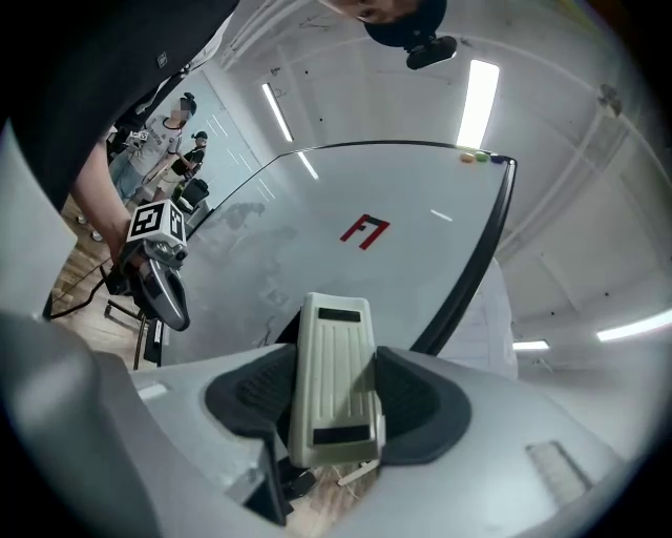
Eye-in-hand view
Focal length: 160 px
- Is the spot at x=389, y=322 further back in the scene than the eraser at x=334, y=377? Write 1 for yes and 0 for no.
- 1
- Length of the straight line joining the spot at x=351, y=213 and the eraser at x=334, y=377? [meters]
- ~0.239 m
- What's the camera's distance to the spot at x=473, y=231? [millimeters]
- Looks like 164 mm.
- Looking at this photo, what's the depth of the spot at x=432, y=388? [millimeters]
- 43 mm.
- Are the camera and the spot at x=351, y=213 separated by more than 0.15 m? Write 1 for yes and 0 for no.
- 1
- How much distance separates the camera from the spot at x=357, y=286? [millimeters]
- I'd estimate 184 mm.
